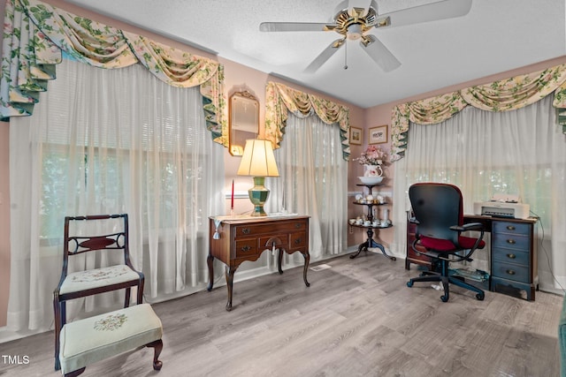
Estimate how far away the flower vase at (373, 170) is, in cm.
373.0
